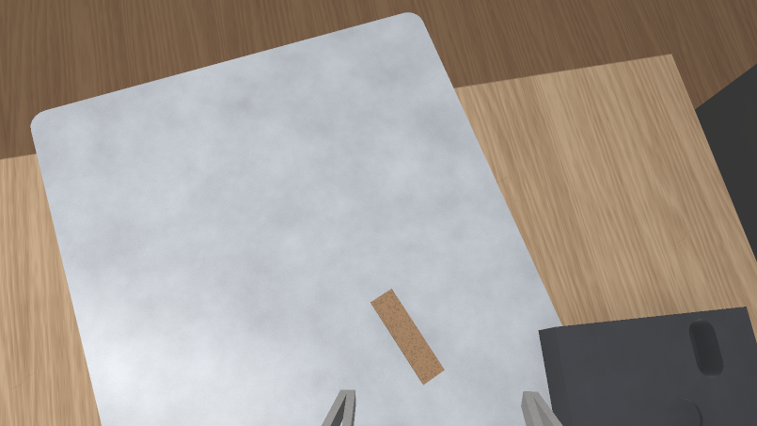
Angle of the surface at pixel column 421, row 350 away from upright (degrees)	90
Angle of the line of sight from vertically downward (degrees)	17
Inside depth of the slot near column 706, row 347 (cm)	2.7
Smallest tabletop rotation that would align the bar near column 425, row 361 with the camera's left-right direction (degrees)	57
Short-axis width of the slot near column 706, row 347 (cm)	2.2
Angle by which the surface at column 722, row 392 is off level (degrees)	0
